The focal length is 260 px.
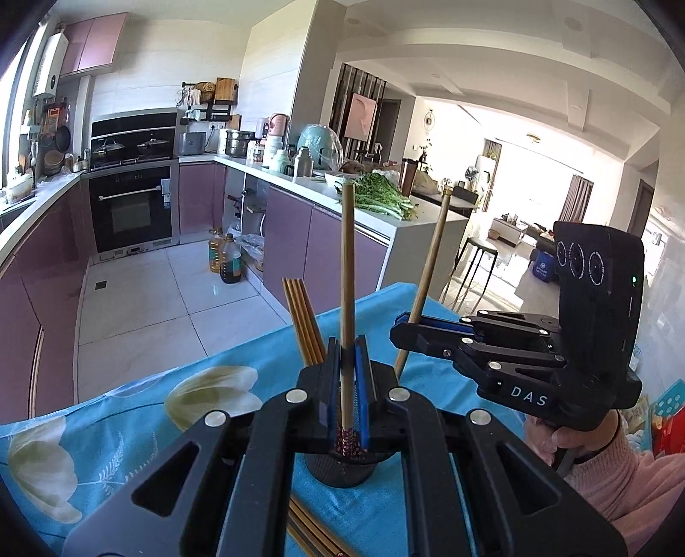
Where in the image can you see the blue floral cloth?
(128, 432)

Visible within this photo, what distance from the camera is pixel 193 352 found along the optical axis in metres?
1.15

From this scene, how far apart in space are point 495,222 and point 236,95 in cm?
434.2

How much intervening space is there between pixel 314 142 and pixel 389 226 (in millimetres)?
1075

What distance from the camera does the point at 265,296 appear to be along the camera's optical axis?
1.64 meters

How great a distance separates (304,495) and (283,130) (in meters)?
1.87

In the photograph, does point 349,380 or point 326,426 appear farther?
point 349,380

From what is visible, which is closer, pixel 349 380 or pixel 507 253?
pixel 349 380

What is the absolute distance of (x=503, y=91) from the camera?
252.6 cm

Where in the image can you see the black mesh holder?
(343, 467)

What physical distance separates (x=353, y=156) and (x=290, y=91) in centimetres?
226.3

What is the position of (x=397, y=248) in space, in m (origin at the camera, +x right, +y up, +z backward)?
(0.162, 0.088, -0.809)

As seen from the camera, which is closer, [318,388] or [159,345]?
[318,388]

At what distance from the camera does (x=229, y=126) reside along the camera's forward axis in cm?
219.5

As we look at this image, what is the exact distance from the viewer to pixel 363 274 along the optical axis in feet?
2.97

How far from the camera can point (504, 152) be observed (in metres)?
4.34

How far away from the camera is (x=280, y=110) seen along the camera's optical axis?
5.257 ft

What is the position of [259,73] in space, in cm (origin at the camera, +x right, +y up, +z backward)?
(-76.5, 181.2, -173.7)

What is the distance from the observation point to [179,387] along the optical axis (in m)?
0.26
